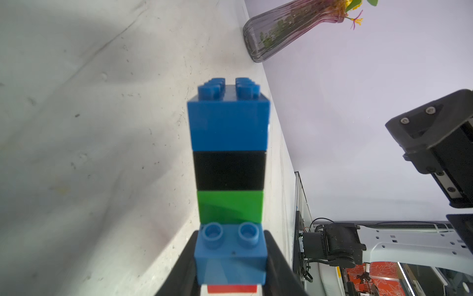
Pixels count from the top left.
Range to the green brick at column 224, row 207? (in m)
0.079 m.
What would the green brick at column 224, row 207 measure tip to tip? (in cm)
3.1 cm.
